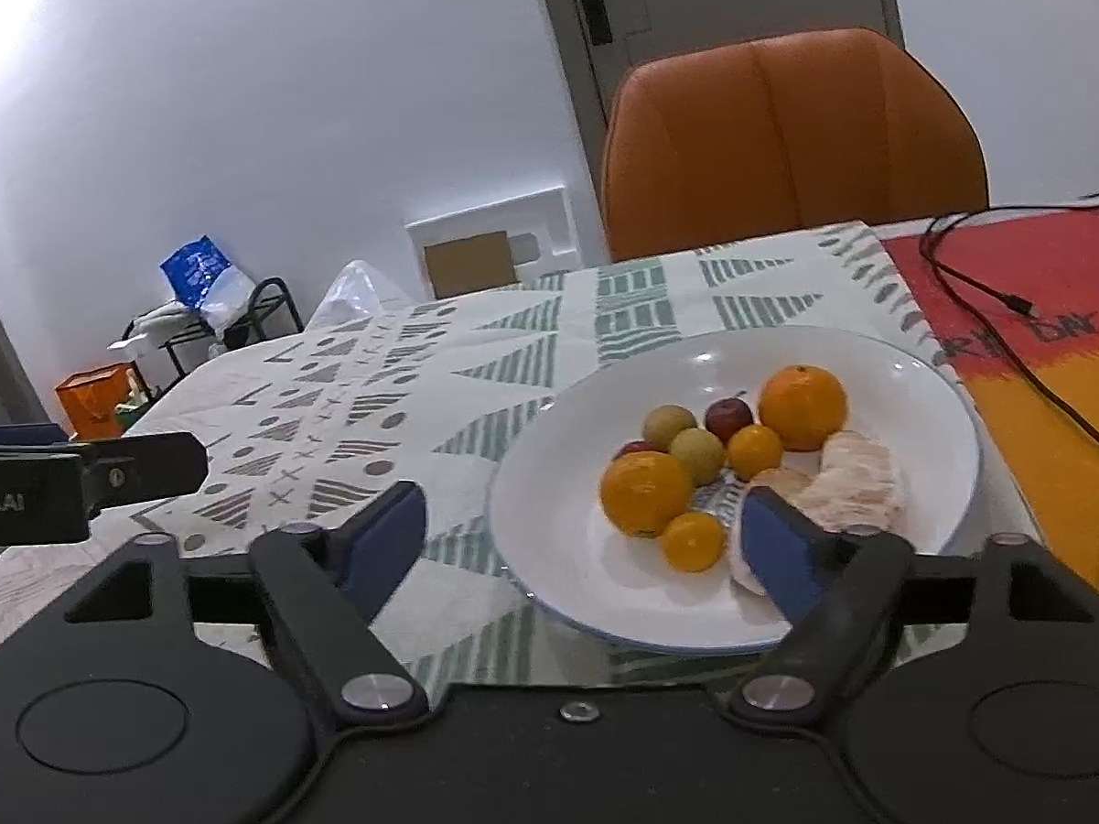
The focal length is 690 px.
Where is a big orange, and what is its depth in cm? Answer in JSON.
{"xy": [801, 403], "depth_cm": 29.6}
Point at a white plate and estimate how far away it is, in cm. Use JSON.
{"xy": [603, 580], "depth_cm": 26.5}
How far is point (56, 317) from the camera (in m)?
2.122
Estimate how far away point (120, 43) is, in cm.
166.7
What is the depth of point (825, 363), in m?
0.325
